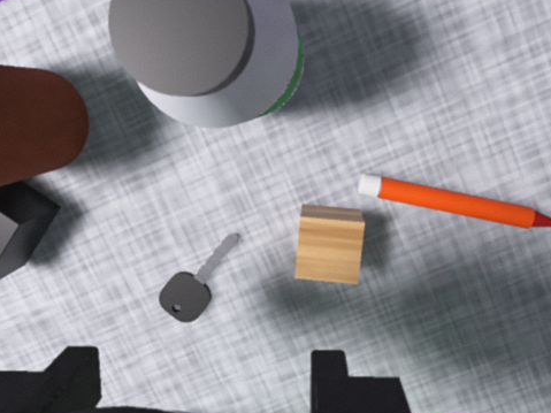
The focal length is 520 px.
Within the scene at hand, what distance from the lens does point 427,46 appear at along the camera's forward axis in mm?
214

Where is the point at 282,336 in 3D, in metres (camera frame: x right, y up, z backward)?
(0.003, -0.061, -0.246)

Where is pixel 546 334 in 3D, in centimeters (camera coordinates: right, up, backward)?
(12.3, -5.8, -23.5)

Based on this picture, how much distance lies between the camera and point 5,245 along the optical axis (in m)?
0.210

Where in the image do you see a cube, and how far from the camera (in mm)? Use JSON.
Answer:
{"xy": [329, 244], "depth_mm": 208}

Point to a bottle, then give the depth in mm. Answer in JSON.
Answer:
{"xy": [206, 36], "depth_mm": 110}

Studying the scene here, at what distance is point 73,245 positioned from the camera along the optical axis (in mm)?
244

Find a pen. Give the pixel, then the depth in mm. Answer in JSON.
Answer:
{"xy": [453, 203], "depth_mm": 217}

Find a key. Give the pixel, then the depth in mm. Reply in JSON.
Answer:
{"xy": [193, 287], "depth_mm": 240}

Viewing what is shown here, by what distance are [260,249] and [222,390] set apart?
7.3cm

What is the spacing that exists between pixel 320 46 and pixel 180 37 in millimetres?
118

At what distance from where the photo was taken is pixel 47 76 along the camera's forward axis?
0.215 meters

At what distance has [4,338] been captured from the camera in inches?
10.12

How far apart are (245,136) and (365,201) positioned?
60mm

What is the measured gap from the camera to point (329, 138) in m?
0.225

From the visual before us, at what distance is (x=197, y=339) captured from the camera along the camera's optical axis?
9.81 inches

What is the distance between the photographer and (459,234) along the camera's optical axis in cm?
22.9

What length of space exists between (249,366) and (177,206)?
0.083 m
